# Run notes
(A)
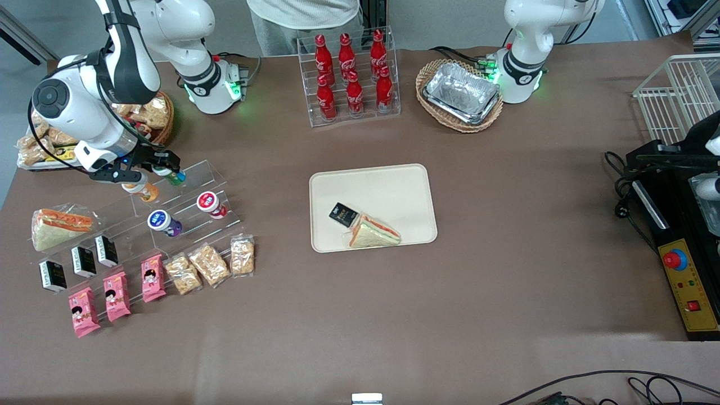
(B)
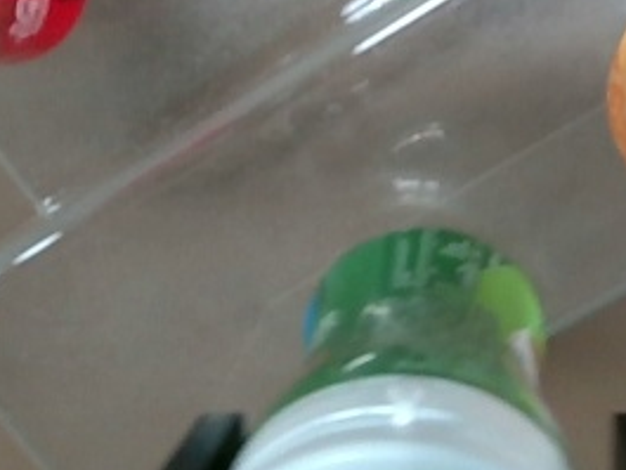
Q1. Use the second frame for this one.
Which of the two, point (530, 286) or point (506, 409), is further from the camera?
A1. Point (530, 286) is further away.

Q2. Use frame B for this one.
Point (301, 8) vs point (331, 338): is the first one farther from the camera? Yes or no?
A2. yes

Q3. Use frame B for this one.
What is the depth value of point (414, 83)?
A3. 18.7 cm.

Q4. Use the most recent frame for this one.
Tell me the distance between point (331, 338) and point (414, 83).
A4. About 6.1 cm.

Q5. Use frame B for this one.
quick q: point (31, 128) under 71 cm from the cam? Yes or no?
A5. yes

